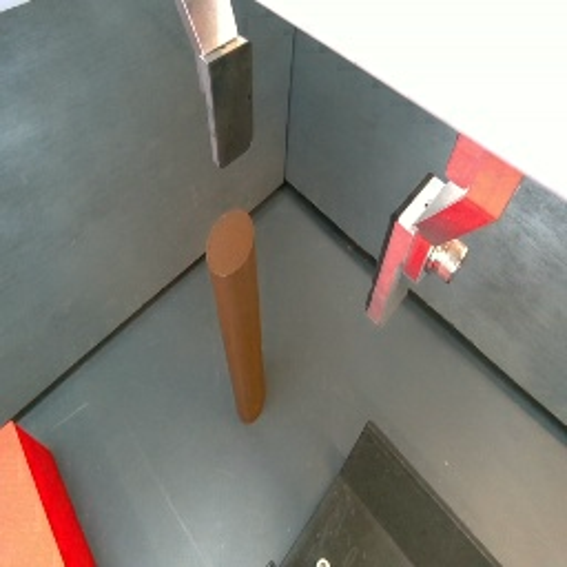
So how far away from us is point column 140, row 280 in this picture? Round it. 33cm
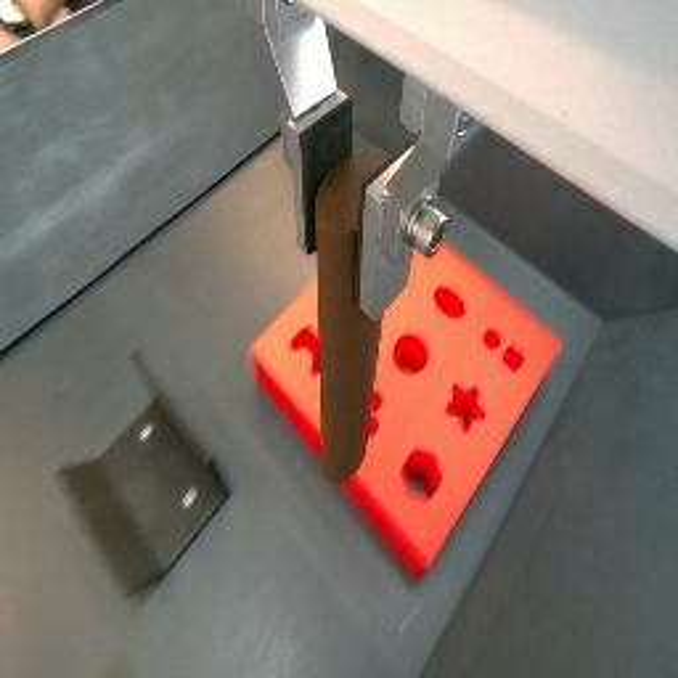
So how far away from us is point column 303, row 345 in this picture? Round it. 44cm
